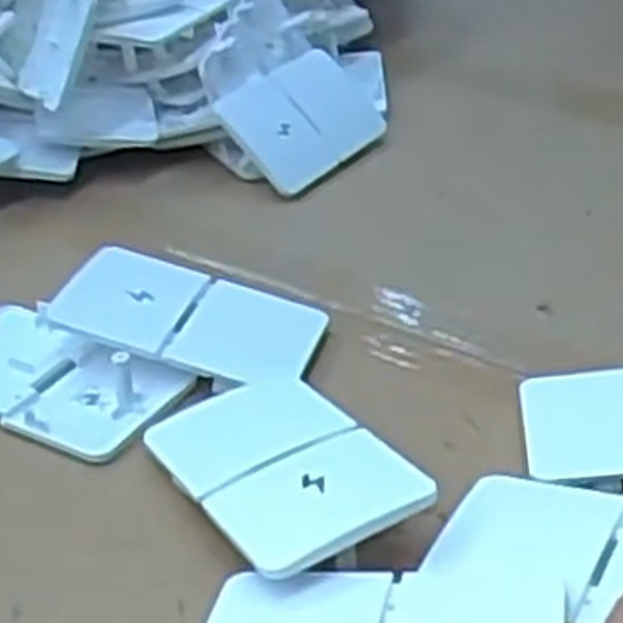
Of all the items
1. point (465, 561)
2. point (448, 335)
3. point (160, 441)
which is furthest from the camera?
point (448, 335)

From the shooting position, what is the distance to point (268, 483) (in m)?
0.331

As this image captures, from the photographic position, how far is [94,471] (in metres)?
0.359

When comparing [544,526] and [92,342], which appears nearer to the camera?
[544,526]

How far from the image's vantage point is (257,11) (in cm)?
55.9

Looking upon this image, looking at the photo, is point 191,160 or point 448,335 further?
point 191,160

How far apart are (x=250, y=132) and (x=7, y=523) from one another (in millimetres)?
227

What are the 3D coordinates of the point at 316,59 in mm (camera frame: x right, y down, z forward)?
(3, -122, 573)

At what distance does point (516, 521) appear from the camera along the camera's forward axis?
0.321 m

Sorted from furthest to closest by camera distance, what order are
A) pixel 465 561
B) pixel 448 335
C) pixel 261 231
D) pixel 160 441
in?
1. pixel 261 231
2. pixel 448 335
3. pixel 160 441
4. pixel 465 561

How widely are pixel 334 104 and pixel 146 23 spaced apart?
95mm

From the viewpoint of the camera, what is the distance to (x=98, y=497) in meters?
0.349

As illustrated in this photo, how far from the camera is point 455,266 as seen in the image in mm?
469

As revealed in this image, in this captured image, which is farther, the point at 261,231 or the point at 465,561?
the point at 261,231

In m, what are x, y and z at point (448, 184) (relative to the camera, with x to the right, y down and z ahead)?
(0.062, -0.057, 0.530)

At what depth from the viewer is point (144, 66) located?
550 millimetres

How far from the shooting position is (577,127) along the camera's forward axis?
0.598 meters

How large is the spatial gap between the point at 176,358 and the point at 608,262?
0.600ft

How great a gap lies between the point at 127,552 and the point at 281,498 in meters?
0.045

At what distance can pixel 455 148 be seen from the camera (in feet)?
1.859

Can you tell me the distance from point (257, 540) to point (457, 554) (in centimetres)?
5.2

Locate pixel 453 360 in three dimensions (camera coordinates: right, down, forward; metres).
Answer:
(0.049, 0.017, 0.408)

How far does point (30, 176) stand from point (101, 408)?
0.164 metres
